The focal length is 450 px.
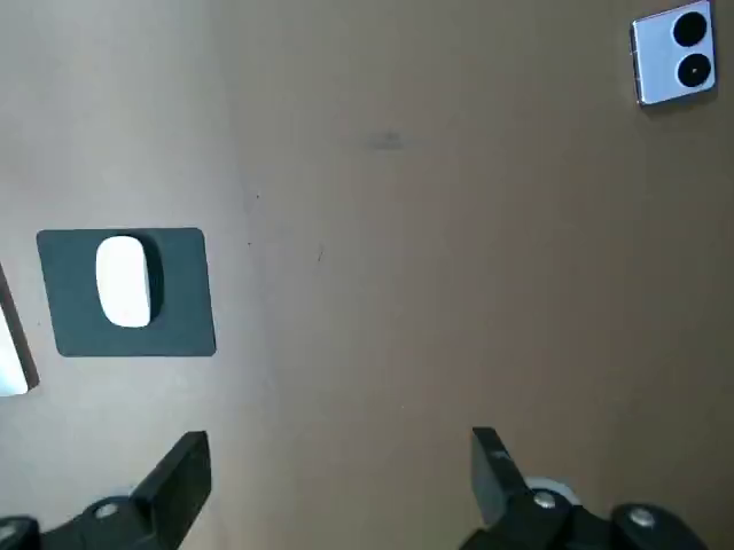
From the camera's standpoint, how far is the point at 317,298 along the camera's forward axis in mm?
542

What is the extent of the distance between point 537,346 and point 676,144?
0.897ft

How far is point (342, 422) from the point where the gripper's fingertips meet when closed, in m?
0.443

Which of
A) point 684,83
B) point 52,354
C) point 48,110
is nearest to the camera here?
point 684,83

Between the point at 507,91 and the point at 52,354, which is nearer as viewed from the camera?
the point at 507,91

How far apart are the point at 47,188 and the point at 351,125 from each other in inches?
14.62

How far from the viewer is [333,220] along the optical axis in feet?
1.708

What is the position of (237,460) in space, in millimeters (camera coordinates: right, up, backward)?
(-176, -247, -595)

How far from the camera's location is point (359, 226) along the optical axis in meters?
0.521

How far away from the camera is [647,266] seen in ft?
1.697

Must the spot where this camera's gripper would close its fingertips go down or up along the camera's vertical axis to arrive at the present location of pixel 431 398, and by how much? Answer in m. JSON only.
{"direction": "down", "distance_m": 0.100}

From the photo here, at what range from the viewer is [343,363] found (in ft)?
1.834

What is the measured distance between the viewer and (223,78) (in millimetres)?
491

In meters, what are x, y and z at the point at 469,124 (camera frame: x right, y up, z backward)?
(0.112, 0.170, -0.492)

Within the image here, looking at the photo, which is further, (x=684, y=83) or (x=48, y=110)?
(x=48, y=110)

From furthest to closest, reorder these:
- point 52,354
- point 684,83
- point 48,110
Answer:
1. point 52,354
2. point 48,110
3. point 684,83

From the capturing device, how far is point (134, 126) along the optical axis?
507 millimetres

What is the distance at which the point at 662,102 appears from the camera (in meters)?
0.477

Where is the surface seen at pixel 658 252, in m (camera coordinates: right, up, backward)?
(0.338, 0.028, -0.513)

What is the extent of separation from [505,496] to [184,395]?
55.5 centimetres

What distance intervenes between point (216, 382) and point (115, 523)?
0.509 metres

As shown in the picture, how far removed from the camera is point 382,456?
1.921 feet

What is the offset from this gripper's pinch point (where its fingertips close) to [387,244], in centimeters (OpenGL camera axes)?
(3.0, 9.3, -36.9)

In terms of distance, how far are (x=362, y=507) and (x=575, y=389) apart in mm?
322

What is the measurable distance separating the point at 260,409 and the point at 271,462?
0.078m

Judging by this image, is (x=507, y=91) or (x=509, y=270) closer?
(x=507, y=91)

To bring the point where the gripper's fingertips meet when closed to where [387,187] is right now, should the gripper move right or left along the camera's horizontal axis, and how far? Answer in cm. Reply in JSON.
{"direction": "right", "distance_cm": 3.0}
